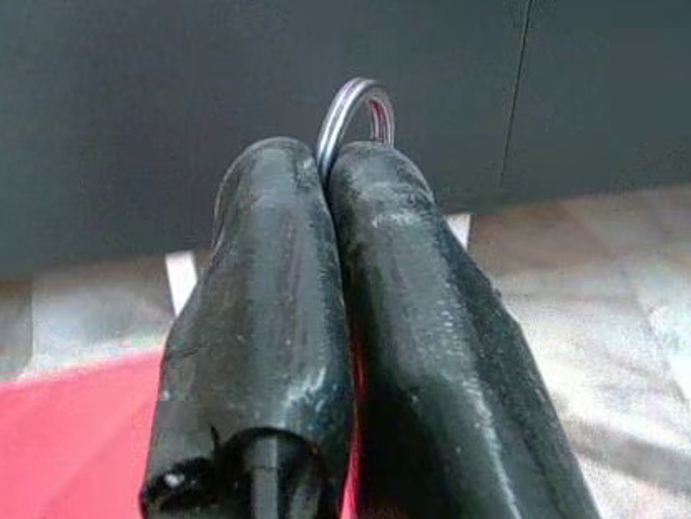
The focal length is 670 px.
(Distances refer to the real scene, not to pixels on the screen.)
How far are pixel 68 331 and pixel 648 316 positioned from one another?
2.912ft

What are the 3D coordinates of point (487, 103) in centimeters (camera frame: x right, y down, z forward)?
(16.2, -18.0, 78.0)

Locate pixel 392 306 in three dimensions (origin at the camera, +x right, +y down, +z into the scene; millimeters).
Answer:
(4, 4, 61)

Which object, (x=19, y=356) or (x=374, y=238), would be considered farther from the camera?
(x=19, y=356)

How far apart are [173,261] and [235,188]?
2.803 ft

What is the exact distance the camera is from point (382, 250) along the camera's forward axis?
6.7cm

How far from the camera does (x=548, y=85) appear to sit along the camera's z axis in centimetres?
78.6

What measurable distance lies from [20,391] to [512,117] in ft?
2.069

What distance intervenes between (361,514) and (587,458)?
870 mm

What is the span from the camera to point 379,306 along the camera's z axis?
0.204 ft

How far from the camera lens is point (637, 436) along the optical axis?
0.889 meters

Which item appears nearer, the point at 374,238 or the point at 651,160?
the point at 374,238

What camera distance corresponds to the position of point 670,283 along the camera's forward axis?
3.710 feet

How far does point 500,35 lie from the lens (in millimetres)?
735

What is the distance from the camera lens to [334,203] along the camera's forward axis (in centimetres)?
8.1

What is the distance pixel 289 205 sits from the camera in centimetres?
7.0

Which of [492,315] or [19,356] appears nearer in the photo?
[492,315]

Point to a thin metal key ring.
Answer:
(356, 115)
